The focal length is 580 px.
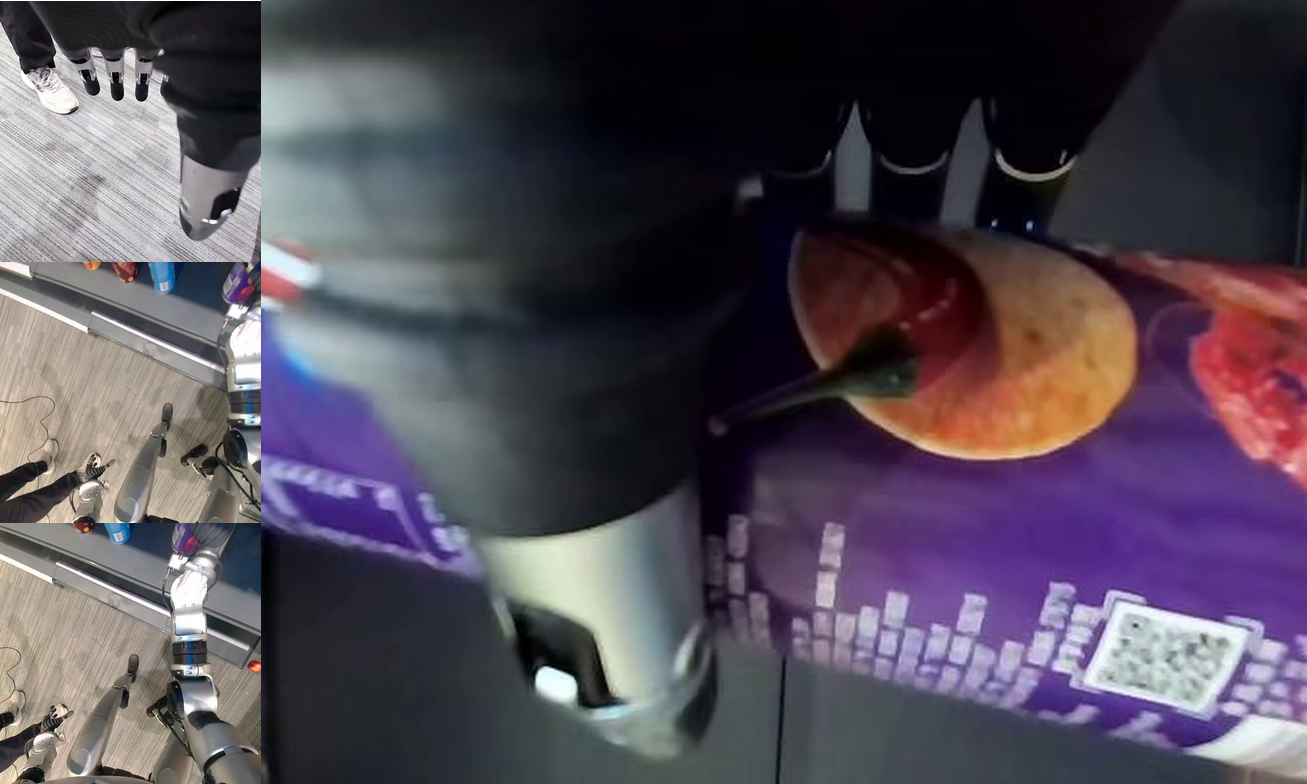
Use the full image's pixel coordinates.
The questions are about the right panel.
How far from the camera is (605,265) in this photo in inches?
1.93

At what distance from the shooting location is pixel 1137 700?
78 millimetres

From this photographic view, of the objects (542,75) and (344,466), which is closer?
(542,75)

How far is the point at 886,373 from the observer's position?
7.8 cm

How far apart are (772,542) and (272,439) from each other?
0.077m

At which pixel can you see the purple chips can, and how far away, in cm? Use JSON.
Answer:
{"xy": [1058, 508], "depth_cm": 7.5}

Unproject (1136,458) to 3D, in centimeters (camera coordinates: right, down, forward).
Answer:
(4.6, 0.9, 7.6)

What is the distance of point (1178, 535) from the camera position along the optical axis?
7.4cm

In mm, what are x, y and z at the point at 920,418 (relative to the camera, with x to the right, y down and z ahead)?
(18, 4, 79)

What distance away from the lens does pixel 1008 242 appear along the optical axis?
0.092 m

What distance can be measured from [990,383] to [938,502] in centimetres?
1.8

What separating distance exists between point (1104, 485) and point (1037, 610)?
0.061 ft

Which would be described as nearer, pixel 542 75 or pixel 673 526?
pixel 542 75

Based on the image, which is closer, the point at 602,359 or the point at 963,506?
the point at 602,359

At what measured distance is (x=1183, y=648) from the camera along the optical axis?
7.5 cm

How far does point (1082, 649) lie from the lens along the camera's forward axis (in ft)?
0.251

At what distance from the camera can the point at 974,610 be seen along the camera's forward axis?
0.077 m

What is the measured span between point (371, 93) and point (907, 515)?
6.9 cm
